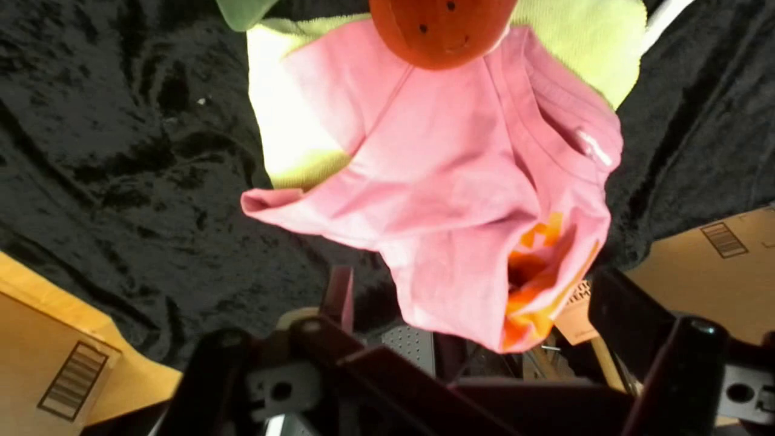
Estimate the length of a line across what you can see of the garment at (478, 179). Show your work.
Actual size ~ 17.8 cm
Edges: (331, 136), (609, 217)
Size in the image = sqrt((609 - 331)**2 + (217 - 136)**2) = 290 px
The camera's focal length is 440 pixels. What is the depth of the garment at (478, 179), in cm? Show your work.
Depth = focal length * actual size / size in the image = 440 * 17.8 / 290 = 27.0 cm
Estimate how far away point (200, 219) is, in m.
0.38
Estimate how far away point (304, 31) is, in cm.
26.4
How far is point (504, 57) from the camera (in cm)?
24.7
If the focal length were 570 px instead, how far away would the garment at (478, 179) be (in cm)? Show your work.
Depth = focal length * actual size / size in the image = 570 * 17.8 / 290 = 35.0 cm
